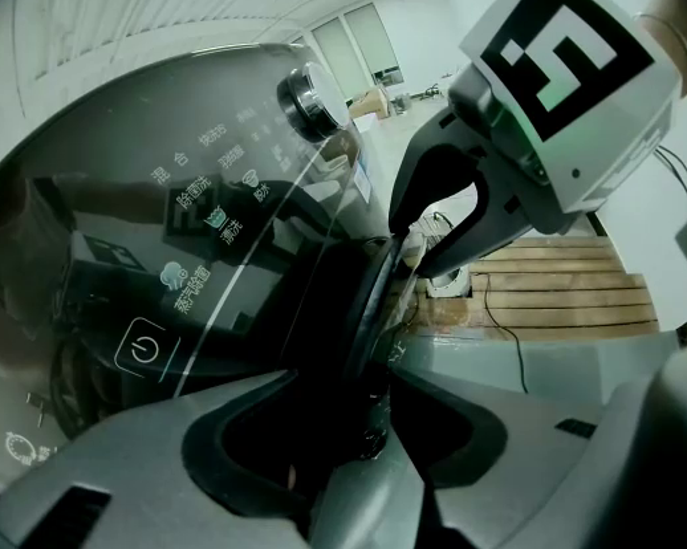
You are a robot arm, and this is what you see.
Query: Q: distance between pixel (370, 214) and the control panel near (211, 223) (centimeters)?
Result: roughly 18.2 cm
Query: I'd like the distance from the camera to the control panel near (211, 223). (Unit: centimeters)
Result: roughly 8.0 cm
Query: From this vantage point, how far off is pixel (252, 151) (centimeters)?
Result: roughly 9.9 cm
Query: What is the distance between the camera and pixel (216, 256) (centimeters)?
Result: roughly 8.2 cm
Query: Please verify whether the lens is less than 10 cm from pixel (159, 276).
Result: yes
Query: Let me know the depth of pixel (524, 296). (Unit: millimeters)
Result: roughly 843 mm
